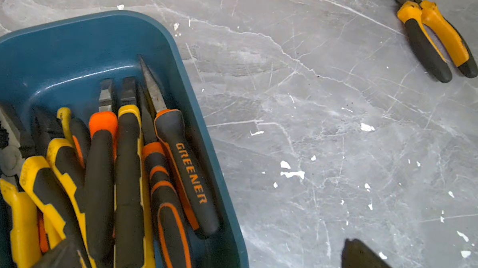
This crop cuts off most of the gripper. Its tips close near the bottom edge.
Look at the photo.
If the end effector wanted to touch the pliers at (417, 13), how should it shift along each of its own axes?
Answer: Right: 259 millimeters, up: 29 millimeters, forward: 278 millimeters
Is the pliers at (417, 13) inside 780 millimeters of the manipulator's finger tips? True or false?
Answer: True
